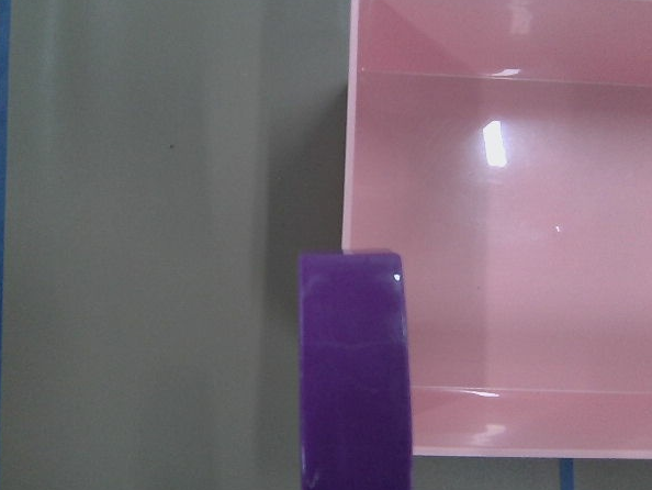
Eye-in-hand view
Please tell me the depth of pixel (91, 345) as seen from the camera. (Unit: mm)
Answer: Maybe 353 millimeters.
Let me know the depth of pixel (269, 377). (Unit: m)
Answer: I'd estimate 0.356 meters.
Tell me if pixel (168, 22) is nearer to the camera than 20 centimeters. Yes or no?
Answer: No.
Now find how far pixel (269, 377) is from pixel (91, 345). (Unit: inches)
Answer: Roughly 4.9 inches in a straight line.
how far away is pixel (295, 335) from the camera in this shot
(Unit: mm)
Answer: Maybe 359 millimeters.
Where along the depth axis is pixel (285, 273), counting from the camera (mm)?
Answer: Roughly 361 millimeters.
